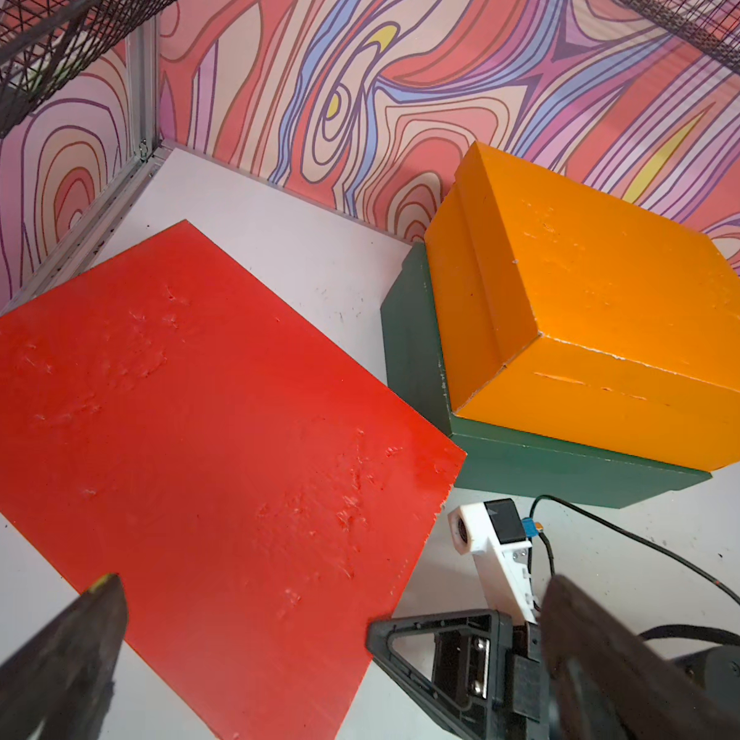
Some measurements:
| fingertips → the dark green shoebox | 39 cm |
